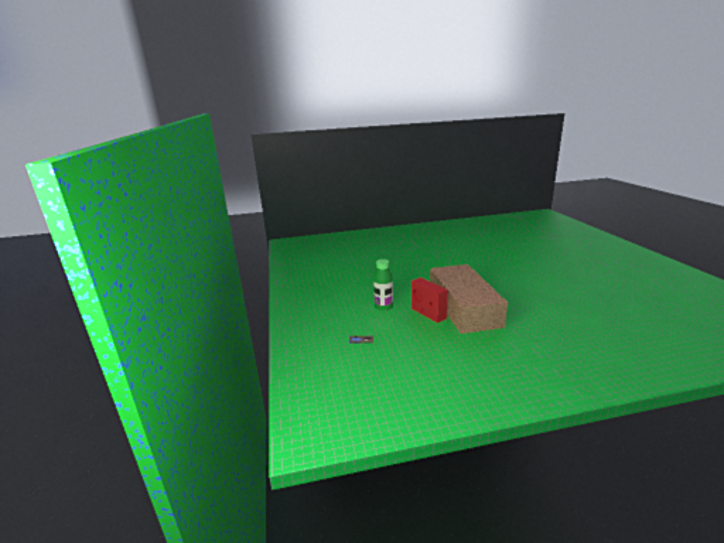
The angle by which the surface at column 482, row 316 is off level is 90°.
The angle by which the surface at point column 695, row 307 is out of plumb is 90°.
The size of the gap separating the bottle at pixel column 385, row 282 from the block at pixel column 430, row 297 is 5 cm.
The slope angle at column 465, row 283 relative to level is 0°.
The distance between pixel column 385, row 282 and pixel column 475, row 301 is 21 cm.
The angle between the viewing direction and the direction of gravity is 66°.
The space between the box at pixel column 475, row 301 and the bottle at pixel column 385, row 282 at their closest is 11 cm.
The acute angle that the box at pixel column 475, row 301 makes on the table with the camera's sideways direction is 81°.
